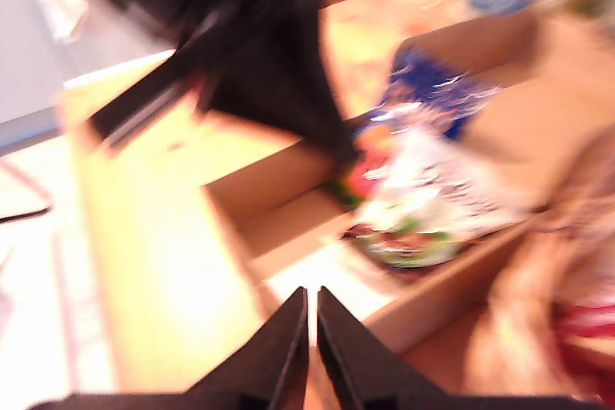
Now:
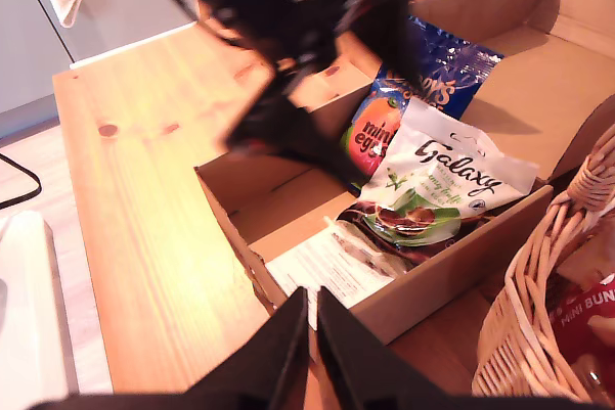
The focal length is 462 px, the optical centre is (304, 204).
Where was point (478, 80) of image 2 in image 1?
[471, 111]
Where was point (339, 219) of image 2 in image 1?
[339, 239]
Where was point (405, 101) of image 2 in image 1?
[404, 129]
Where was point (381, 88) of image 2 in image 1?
[381, 115]
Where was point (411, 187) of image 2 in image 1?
[411, 210]
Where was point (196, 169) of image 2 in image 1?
[203, 187]
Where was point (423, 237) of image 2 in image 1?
[422, 258]
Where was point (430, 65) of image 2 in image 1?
[426, 96]
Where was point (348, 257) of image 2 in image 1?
[347, 276]
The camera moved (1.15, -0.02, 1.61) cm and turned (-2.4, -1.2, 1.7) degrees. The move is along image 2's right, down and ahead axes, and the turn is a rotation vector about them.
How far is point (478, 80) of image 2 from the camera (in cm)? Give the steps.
Same point in image 1: (471, 111)
Lens distortion: small
Corrected for the turn = (471, 111) rotated by (2.4, 1.2, -1.7) degrees = (481, 85)
Disparity in y = 85 - 80 = 5 px, too small to triangulate
Depth ≈ 37.2 cm
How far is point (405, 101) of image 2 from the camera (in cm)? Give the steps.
Same point in image 1: (404, 129)
Lens distortion: small
Corrected for the turn = (404, 129) rotated by (2.4, 1.2, -1.7) degrees = (412, 105)
Disparity in x = 412 - 405 = 7 px, too small to triangulate
Depth ≈ 40.4 cm
